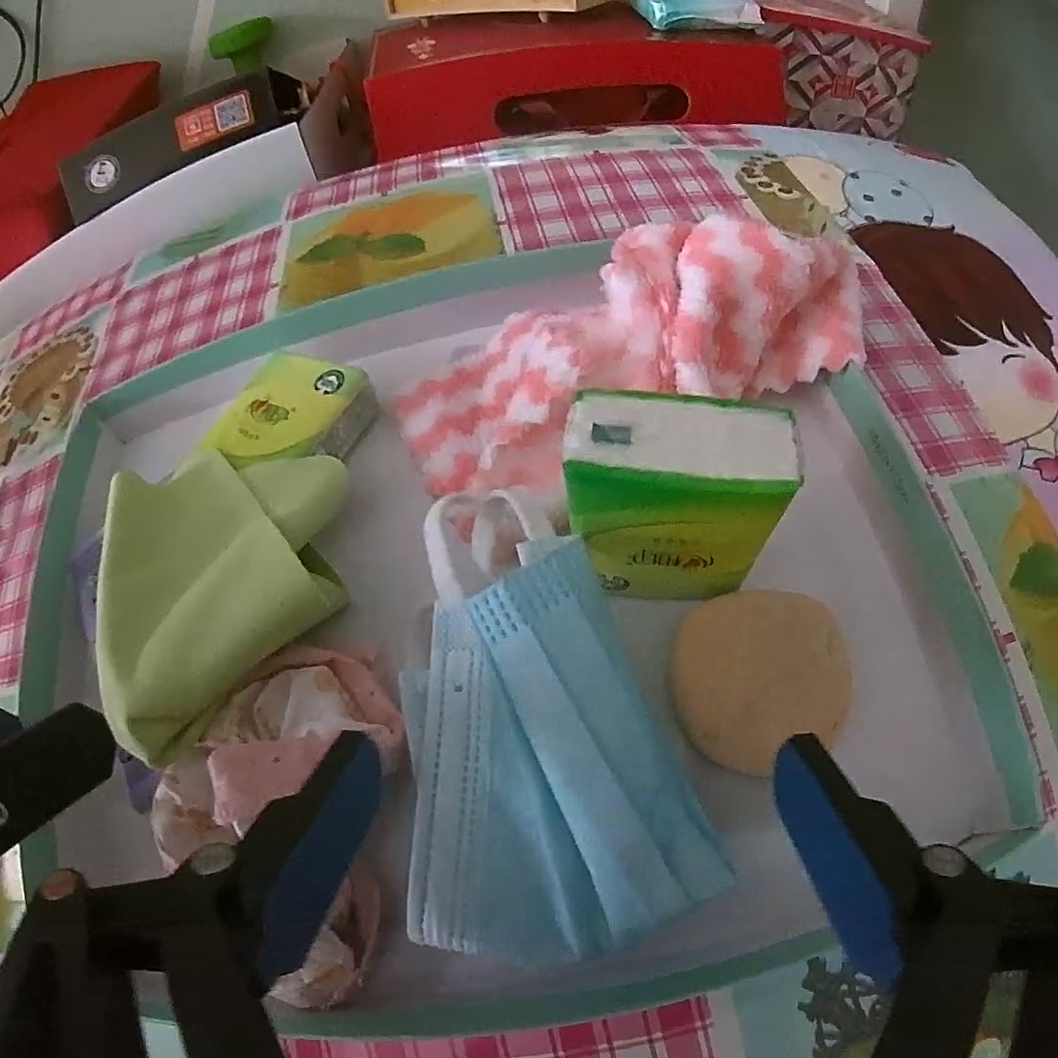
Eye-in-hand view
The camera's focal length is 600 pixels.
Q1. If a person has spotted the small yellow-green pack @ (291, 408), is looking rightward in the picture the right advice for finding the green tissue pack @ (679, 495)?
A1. Yes

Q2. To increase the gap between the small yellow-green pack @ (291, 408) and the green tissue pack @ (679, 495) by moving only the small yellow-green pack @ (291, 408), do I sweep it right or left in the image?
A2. Left

